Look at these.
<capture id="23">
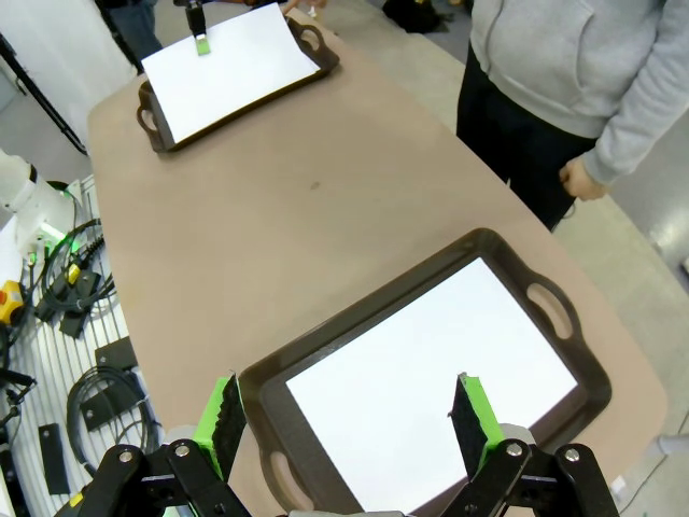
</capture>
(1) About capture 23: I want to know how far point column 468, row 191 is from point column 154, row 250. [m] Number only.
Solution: 0.496
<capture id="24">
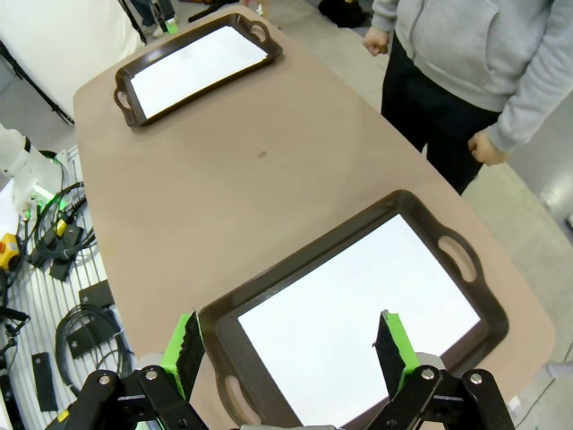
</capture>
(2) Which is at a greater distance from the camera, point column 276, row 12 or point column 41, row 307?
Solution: point column 276, row 12
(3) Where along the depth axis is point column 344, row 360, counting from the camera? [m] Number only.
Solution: 0.415
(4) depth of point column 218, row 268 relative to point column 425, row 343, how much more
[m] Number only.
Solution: 0.090
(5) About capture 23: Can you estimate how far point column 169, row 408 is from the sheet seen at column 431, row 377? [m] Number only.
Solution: 0.344
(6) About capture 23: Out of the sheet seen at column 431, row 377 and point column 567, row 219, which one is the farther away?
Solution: point column 567, row 219
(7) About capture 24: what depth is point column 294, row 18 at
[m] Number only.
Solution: 2.276
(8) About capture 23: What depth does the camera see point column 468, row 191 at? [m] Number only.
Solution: 0.549
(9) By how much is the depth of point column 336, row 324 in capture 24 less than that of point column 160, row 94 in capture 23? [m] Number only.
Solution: 0.254
